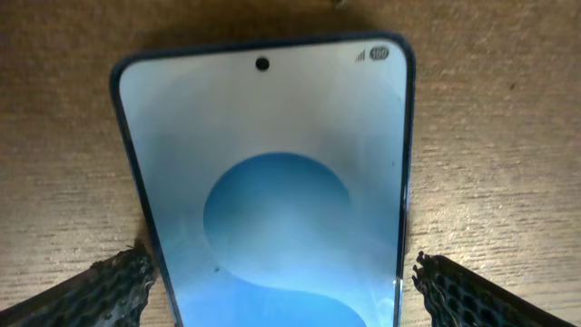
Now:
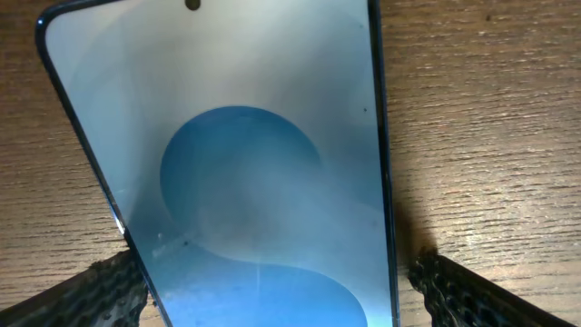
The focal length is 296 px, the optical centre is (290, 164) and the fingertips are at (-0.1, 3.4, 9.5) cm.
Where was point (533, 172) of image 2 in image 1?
[535, 208]
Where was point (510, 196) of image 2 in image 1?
[517, 228]
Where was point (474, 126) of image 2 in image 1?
[494, 171]
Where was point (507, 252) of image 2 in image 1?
[511, 274]
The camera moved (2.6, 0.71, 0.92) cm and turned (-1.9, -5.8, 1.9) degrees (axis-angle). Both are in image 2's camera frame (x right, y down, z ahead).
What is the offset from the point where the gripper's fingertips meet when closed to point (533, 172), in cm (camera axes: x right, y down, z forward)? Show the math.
Same point in image 1: (535, 208)
Lens distortion: small
Corrected for the turn = (535, 208) rotated by (1.9, 5.8, -1.9) degrees = (590, 192)
Parallax in x = 590 − 533 = 57 px
Pixels from centre = 590 − 290 = 300 px
Depth = (focal length × move right − pixels from centre × move ahead) / parallax = (296 × 2.6 − 300 × 0.92) / 57 = (769.6 − 276) / 57 = 493.6 / 57 = 8.7 cm
Right of the camera = (x − centre x) × depth / focal length = (533 − 290) × 8.7 / 296 = 7.1 cm
Down from the camera = (y − centre y) × depth / focal length = (172 − 164) × 8.7 / 296 = 0.2 cm
Offset = (right, down, depth) − fingertips = (7.1, 0.2, 8.7) − (-0.1, 3.4, 9.5) = (7.2, -3.2, -0.8) cm
If I closed now, would that point be between the fingertips? no
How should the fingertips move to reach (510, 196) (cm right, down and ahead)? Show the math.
Same point in image 1: (517, 228)
Lens distortion: small
Corrected for the turn = (517, 228) rotated by (1.9, 5.8, -1.9) degrees = (569, 214)
Parallax in x = 569 − 510 = 59 px
Pixels from centre = 569 − 290 = 279 px
Depth = (focal length × move right − pixels from centre × move ahead) / parallax = (296 × 2.6 − 279 × 0.92) / 59 = (769.6 − 256.68) / 59 = 512.92 / 59 = 8.7 cm
Right of the camera = (x − centre x) × depth / focal length = (510 − 290) × 8.7 / 296 = 6.5 cm
Down from the camera = (y − centre y) × depth / focal length = (196 − 164) × 8.7 / 296 = 0.9 cm
Offset = (right, down, depth) − fingertips = (6.5, 0.9, 8.7) − (-0.1, 3.4, 9.5) = (6.6, -2.5, -0.8) cm
If I closed now, would that point be between the fingertips? no
